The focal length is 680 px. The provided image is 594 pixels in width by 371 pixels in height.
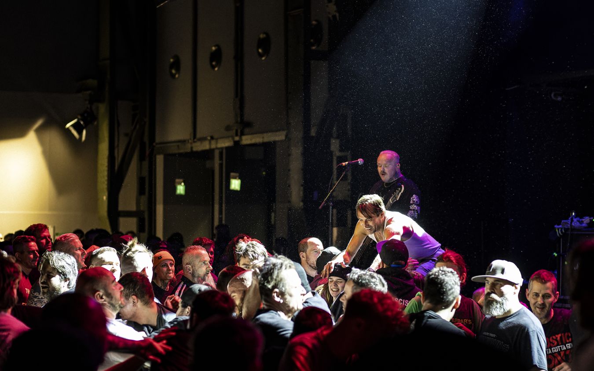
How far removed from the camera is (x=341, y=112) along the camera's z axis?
991cm

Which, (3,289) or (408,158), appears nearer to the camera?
(3,289)

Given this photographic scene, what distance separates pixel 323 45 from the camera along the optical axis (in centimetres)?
1002

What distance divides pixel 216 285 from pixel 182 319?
1.08 m

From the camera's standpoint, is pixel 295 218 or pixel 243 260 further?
pixel 295 218

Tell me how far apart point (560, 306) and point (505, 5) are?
13.3ft

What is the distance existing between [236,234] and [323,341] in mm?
10084

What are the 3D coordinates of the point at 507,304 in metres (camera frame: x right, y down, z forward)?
(1.30, 0.73, 4.21)

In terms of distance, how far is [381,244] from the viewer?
5.22 metres

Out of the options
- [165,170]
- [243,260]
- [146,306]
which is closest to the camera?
[146,306]

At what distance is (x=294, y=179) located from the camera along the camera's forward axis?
33.4ft

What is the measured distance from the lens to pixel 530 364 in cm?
396

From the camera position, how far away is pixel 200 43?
1341cm

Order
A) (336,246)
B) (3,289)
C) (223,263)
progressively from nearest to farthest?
(3,289) → (223,263) → (336,246)

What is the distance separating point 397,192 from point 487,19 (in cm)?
287

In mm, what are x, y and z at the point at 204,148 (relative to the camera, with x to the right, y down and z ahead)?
(-1794, -725, 13203)

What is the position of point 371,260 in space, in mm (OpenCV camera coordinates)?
(797, 804, 7281)

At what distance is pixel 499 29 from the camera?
919 centimetres

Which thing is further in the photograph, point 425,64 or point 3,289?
point 425,64

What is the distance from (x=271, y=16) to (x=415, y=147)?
3.34 metres

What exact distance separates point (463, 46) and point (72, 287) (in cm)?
678

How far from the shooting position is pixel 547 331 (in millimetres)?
4770

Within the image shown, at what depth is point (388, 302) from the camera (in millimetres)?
2533
